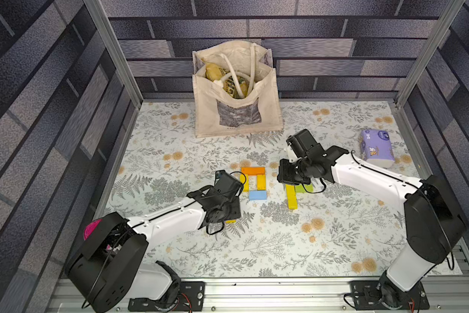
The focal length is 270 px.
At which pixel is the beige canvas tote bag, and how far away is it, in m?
(236, 86), 0.975 m
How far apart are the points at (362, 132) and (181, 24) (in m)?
0.798
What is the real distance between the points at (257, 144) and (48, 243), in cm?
70.7
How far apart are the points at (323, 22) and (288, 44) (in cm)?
15.1
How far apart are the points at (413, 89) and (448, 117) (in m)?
0.261
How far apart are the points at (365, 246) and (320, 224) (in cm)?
14.4
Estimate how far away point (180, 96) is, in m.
1.271
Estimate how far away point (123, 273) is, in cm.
42.5
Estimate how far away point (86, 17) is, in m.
0.911
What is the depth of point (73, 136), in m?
0.830
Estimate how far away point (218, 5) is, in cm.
94.2
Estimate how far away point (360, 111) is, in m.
1.198
